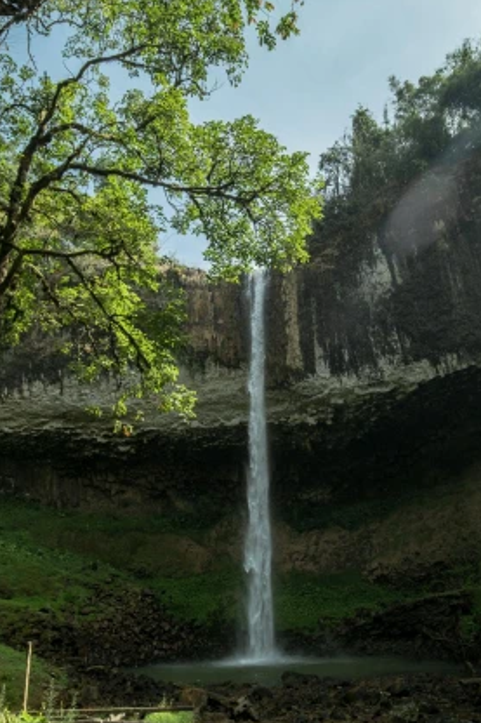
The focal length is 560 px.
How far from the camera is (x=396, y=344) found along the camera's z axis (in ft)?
77.6

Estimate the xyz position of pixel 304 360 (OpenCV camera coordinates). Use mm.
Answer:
(2865, 53, 24965)

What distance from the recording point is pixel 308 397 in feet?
81.6

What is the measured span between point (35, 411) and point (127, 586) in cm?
907

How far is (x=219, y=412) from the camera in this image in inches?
1016

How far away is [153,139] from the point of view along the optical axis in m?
7.02

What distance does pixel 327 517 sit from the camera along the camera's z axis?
26617mm

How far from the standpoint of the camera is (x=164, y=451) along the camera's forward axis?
2675 centimetres

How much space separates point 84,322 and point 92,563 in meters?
19.8

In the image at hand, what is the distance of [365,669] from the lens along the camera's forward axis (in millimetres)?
15668

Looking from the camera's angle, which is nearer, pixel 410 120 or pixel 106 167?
pixel 106 167

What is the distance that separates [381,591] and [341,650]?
402 centimetres

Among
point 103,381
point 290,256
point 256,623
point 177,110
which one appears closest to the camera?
point 177,110

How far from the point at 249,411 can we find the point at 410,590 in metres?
10.2

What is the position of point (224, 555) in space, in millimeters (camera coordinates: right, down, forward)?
(-730, 9232, 25998)

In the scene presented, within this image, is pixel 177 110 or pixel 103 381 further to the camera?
pixel 103 381

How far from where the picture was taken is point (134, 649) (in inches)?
727

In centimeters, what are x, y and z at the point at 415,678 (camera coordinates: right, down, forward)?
(434, 786, 1319)

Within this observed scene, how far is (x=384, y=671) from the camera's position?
49.4 feet

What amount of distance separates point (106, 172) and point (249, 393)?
19.5m

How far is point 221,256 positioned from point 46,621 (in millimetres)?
14525

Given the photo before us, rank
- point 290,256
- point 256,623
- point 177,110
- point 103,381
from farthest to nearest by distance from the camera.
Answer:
point 103,381 > point 256,623 > point 290,256 > point 177,110
